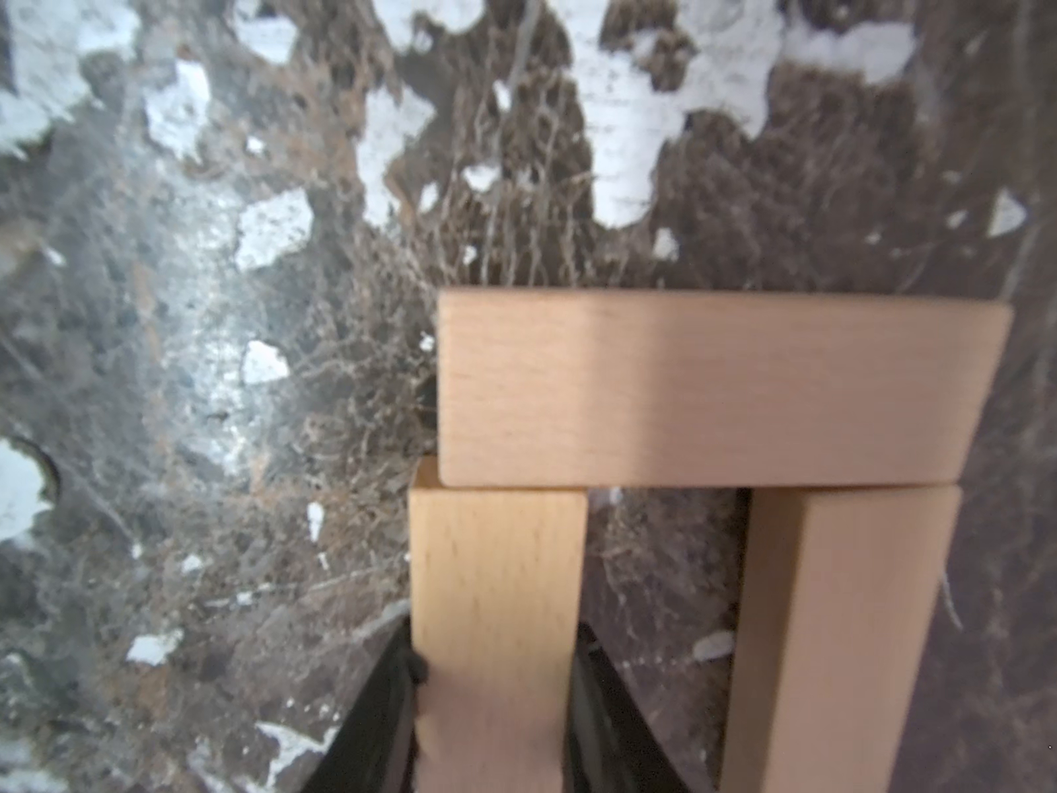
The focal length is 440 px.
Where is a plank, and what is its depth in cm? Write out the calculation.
Location: (601, 386)
Opposite edges: (439, 387), (988, 391)
Size in pixels = sqrt((988 - 439)**2 + (391 - 387)**2) = 549 px
True size ~ 8.8 cm
Depth = focal length * true size / size in pixels = 440 * 8.8 / 549 = 7.1 cm
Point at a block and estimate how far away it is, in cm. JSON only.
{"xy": [843, 552], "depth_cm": 7.8}
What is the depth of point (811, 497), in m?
0.076
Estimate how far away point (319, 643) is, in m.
0.097
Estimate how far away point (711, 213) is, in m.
0.076
